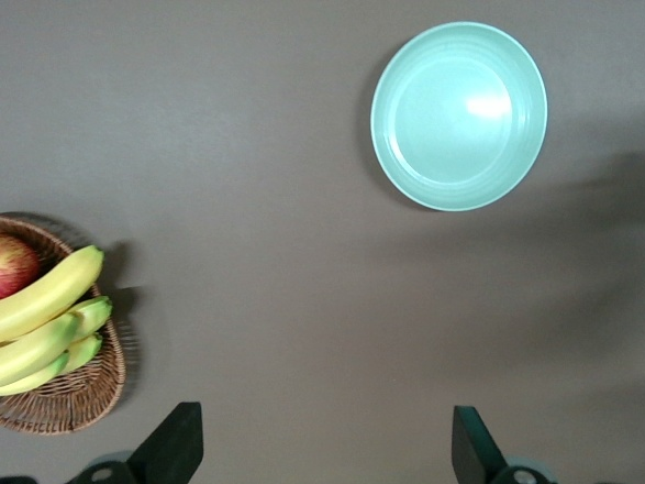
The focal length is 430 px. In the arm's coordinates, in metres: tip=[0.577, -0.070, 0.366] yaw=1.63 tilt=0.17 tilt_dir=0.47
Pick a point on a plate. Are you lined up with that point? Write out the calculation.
Plate: pixel (459, 103)
Going straight down, the gripper lands at: (325, 248)
Offset right in the picture ≈ 0.159 m
Offset up in the picture ≈ 0.164 m
Picture right, in the arm's axes = (cos(yaw), sin(yaw)) = (cos(1.63), sin(1.63)) = (-0.059, 0.998)
Picture up, in the arm's axes = (-sin(yaw), cos(yaw)) = (-0.998, -0.059)
Move = offset right × picture right + offset up × picture up = 0.159 × (-0.059, 0.998) + 0.164 × (-0.998, -0.059) = (-0.173, 0.149) m
Target = tip + move = (0.577, -0.070) + (-0.173, 0.149) = (0.404, 0.079) m
Length of the move = √((-0.173)² + 0.149²) = 0.228 m
Lined up (within 0.02 m)? 0.228 ≥ 0.02, so no
